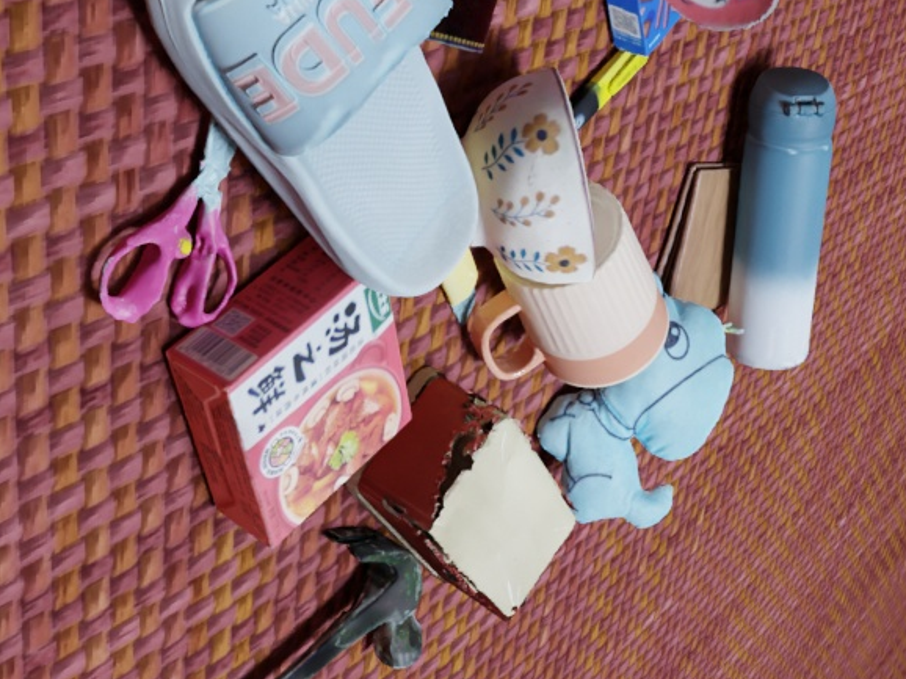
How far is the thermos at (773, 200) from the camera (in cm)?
104.5
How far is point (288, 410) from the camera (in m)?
0.671
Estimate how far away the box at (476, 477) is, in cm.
84.0
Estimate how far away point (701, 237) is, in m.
1.033
